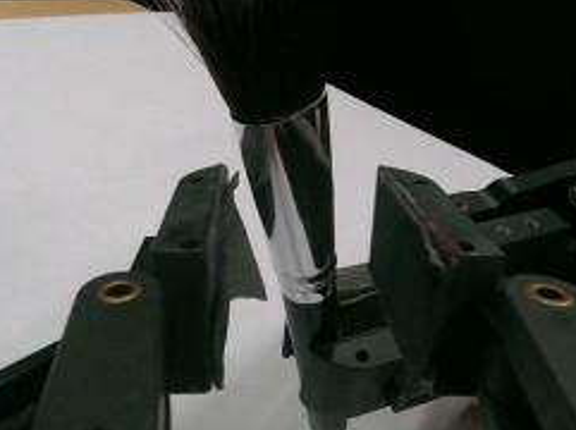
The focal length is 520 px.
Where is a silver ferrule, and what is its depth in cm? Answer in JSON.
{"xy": [283, 146], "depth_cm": 8.1}
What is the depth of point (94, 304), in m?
0.065
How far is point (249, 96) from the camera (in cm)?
7.5
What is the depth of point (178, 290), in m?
0.073
